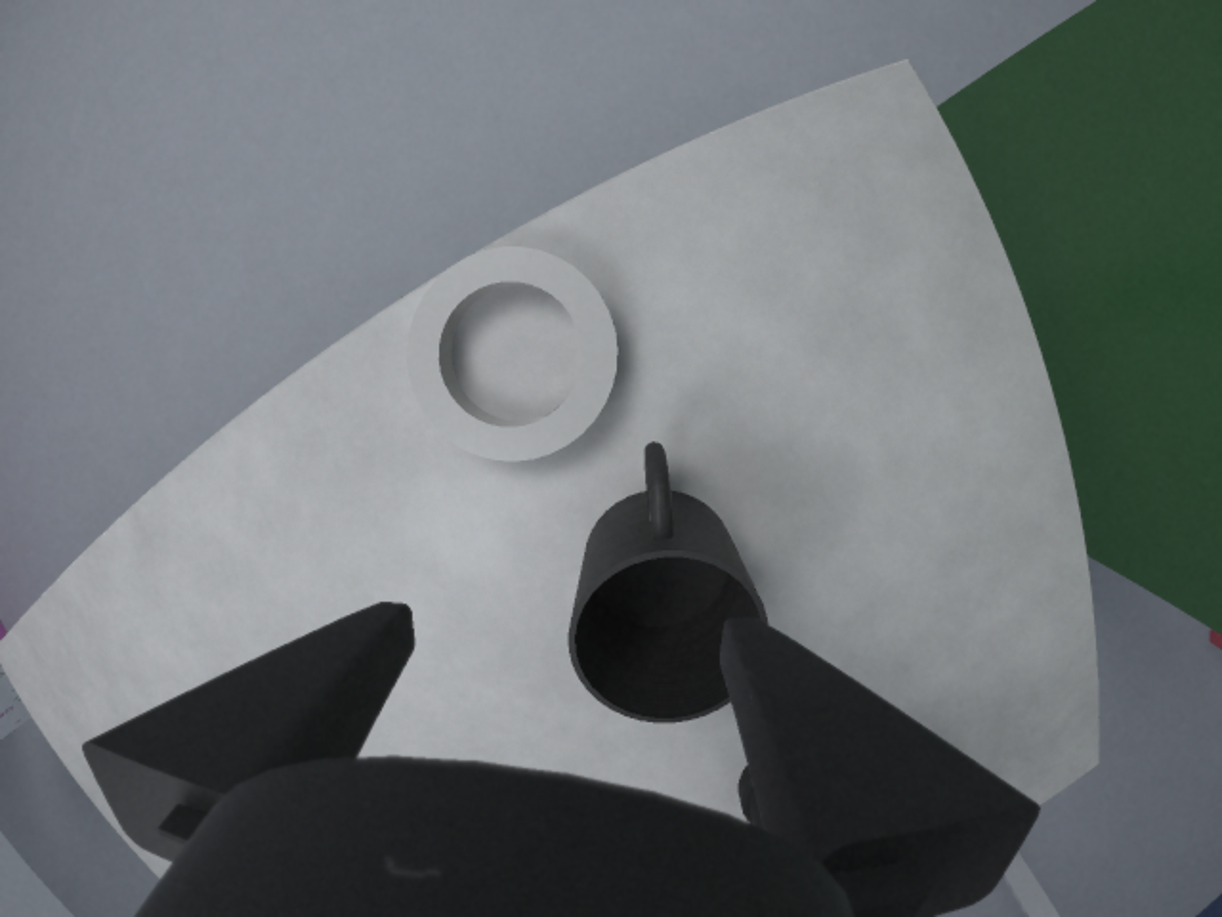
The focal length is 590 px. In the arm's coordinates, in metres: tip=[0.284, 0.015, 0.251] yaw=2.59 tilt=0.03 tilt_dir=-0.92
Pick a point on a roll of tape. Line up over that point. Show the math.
Roll of tape: pixel (442, 375)
Where the gripper would land: (606, 444)
Gap right in the picture ≈ -0.087 m
Gap up in the picture ≈ 0.039 m
Picture right, in the arm's axes = (cos(yaw), sin(yaw)) = (cos(2.59), sin(2.59)) = (-0.852, 0.524)
Picture up, in the arm's axes = (-sin(yaw), cos(yaw)) = (-0.524, -0.852)
Move = gap right · picture right + gap up · picture up = -0.087 · (-0.852, 0.524) + 0.039 · (-0.524, -0.852) = (0.054, -0.079) m
Goal = tip + move = (0.284, 0.015) + (0.054, -0.079) = (0.338, -0.064) m
Length of the move = √(0.054² + (-0.079)²) = 0.096 m
Lined up already (within 0.02 m)? 0.096 ≥ 0.02, so no
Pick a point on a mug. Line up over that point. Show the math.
Mug: pixel (659, 602)
Where the gripper would land: (606, 444)
Gap right in the picture ≈ 0.035 m
Gap up in the picture ≈ -0.093 m
Picture right, in the arm's axes = (cos(yaw), sin(yaw)) = (cos(2.59), sin(2.59)) = (-0.852, 0.524)
Picture up, in the arm's axes = (-sin(yaw), cos(yaw)) = (-0.524, -0.852)
Move = gap right · picture right + gap up · picture up = 0.035 · (-0.852, 0.524) + (-0.093) · (-0.524, -0.852) = (0.019, 0.098) m
Goal = tip + move = (0.284, 0.015) + (0.019, 0.098) = (0.303, 0.113) m
Length of the move = √(0.019² + 0.098²) = 0.100 m
Lined up already (within 0.02 m)? 0.100 ≥ 0.02, so no
